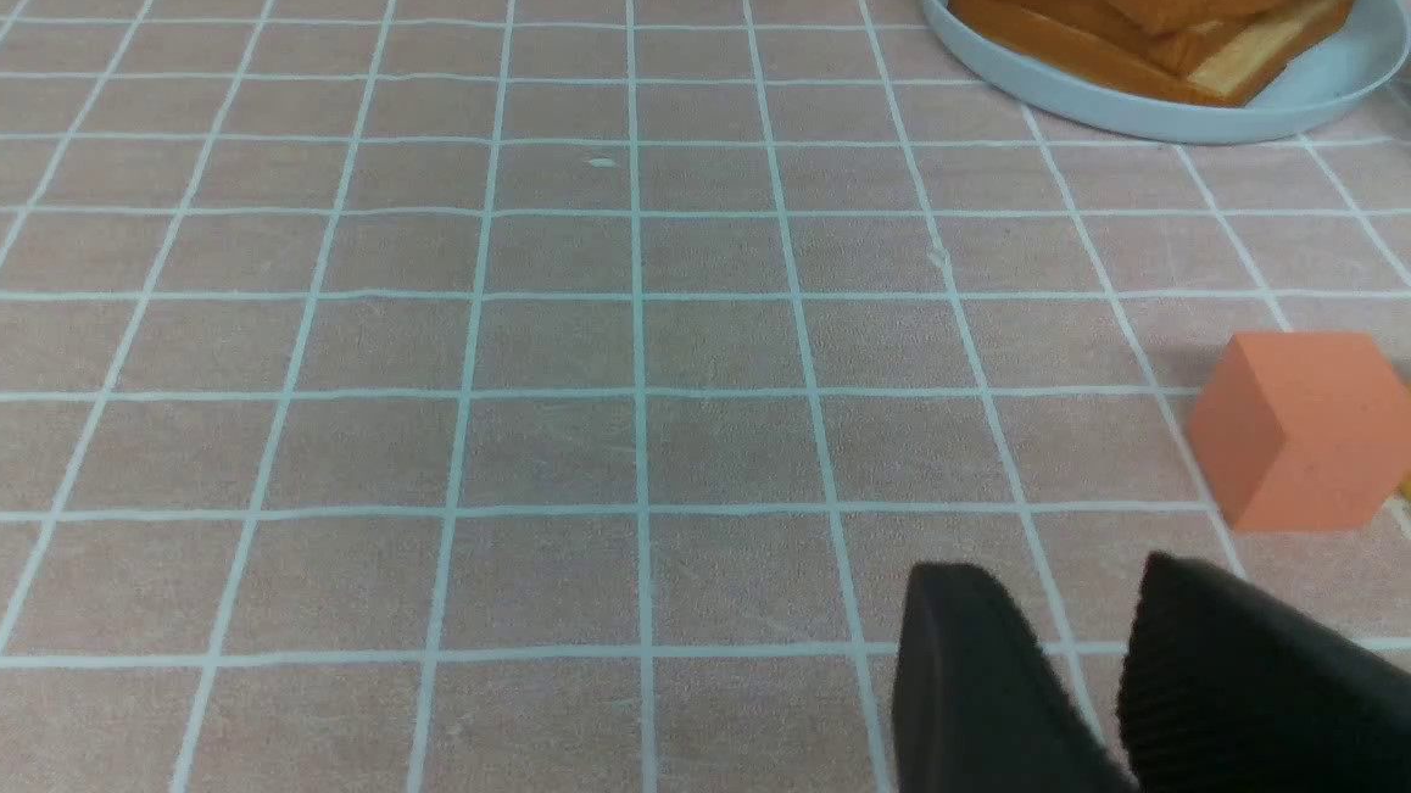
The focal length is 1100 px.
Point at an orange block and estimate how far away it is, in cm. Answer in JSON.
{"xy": [1301, 428], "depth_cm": 26.7}
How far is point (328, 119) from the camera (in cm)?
44.4
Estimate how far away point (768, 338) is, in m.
0.366
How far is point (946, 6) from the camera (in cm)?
48.0
